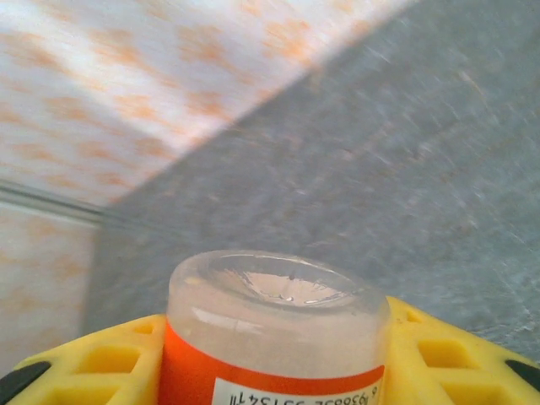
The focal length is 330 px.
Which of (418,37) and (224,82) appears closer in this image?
(418,37)

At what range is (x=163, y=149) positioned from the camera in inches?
20.99

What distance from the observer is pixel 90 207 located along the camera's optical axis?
27.41 inches

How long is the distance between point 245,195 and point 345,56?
0.19m

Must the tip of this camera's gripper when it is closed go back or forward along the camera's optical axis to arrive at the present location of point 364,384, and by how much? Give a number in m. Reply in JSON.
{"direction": "back", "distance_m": 0.029}

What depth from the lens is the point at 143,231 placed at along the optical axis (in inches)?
20.96

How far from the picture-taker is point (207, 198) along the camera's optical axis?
43.6 centimetres

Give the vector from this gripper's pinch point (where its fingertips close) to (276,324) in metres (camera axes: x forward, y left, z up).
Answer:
(-0.032, 0.000, 0.012)

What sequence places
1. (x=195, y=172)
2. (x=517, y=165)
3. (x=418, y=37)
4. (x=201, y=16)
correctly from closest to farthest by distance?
(x=517, y=165) < (x=418, y=37) < (x=201, y=16) < (x=195, y=172)

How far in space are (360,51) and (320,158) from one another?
118mm

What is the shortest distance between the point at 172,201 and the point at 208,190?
0.290 feet

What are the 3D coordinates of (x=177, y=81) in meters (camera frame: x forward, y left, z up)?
(0.408, 0.119, 0.147)

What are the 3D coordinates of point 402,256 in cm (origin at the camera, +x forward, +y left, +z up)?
(24.4, -9.6, -4.2)

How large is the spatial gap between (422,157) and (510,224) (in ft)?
0.26

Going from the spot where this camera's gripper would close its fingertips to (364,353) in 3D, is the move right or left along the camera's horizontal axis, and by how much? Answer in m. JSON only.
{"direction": "right", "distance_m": 0.018}

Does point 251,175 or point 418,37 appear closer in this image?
point 418,37

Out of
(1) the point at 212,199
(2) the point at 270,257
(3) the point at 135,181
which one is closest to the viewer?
(2) the point at 270,257

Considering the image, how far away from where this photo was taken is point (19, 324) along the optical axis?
1.884 ft

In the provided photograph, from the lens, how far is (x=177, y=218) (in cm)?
47.3

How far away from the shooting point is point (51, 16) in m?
0.33

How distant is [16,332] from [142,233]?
294 mm

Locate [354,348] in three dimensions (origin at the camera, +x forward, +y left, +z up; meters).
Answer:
(0.064, -0.016, -0.029)

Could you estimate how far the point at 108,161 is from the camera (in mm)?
559

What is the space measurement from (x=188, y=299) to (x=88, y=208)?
728 mm

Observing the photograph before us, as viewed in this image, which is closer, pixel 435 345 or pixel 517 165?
pixel 435 345

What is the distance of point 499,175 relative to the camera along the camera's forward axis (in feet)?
0.71

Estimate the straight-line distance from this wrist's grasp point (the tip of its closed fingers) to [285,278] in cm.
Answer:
1.3
